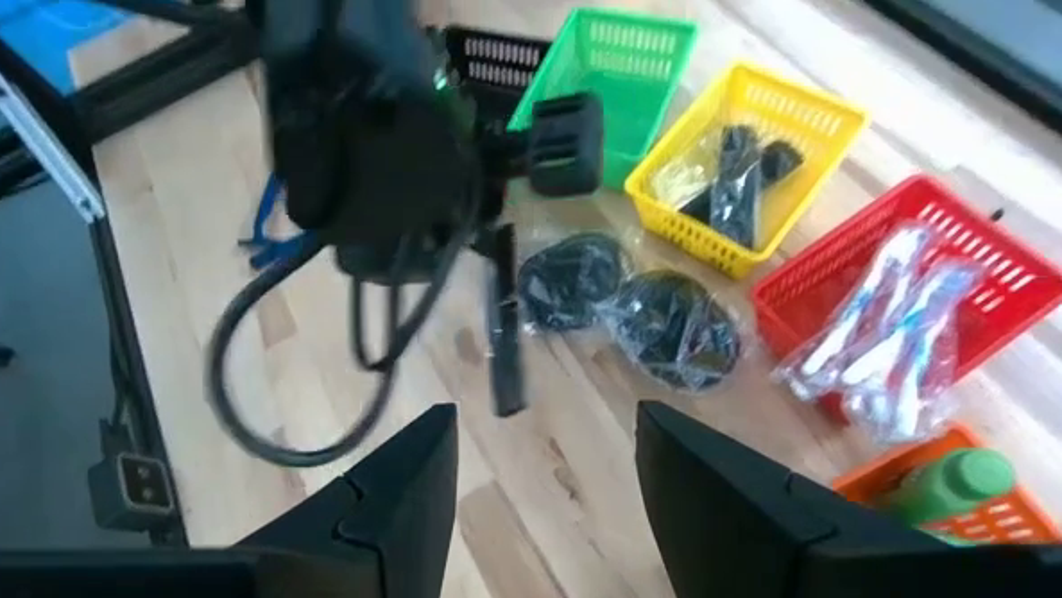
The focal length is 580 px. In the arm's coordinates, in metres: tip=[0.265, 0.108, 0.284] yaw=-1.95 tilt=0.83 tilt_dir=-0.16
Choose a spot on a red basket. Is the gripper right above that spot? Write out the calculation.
Red basket: at (797, 296)
Spot straight below the gripper: (618, 547)
Gap right in the picture ≈ 0.140 m
Gap up in the picture ≈ 0.169 m
Picture right, in the arm's axes = (cos(yaw), sin(yaw)) = (cos(-1.95), sin(-1.95)) = (-0.370, -0.929)
Picture up, in the arm's axes = (-sin(yaw), cos(yaw)) = (0.929, -0.370)
Move = gap right × picture right + gap up × picture up = 0.140 × (-0.370, -0.929) + 0.169 × (0.929, -0.370) = (0.105, -0.193) m
Goal = tip + move = (0.265, 0.108) + (0.105, -0.193) = (0.370, -0.085) m
Length of the move = √(0.105² + (-0.193)²) = 0.220 m
Lined up (within 0.02 m)? 0.220 ≥ 0.02, so no
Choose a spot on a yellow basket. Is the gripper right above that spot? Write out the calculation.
Yellow basket: at (797, 115)
Spot straight below the gripper: (618, 547)
Gap right in the picture ≈ 0.163 m
Gap up in the picture ≈ 0.310 m
Picture right, in the arm's axes = (cos(yaw), sin(yaw)) = (cos(-1.95), sin(-1.95)) = (-0.370, -0.929)
Picture up, in the arm's axes = (-sin(yaw), cos(yaw)) = (0.929, -0.370)
Move = gap right × picture right + gap up × picture up = 0.163 × (-0.370, -0.929) + 0.310 × (0.929, -0.370) = (0.228, -0.266) m
Goal = tip + move = (0.265, 0.108) + (0.228, -0.266) = (0.493, -0.158) m
Length of the move = √(0.228² + (-0.266)²) = 0.350 m
Lined up (within 0.02 m)? 0.350 ≥ 0.02, so no
